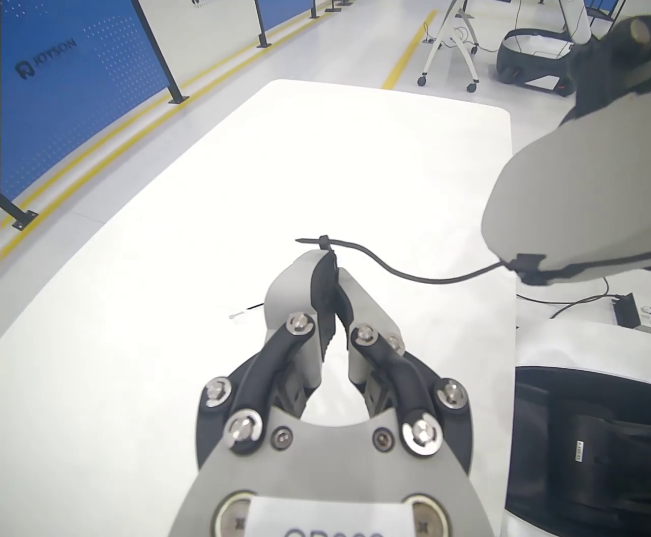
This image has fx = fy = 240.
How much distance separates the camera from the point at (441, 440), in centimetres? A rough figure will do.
Approx. 6 centimetres
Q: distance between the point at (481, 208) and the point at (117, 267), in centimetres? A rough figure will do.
Approx. 52 centimetres
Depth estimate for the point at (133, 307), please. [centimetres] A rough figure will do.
Approx. 29 centimetres
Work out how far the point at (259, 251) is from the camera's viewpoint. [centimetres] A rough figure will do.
Approx. 33 centimetres
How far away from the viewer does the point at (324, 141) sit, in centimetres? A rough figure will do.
Approx. 46 centimetres
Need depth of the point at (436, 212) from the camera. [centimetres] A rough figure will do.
Approx. 35 centimetres
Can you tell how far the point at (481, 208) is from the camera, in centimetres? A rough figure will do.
Approx. 35 centimetres
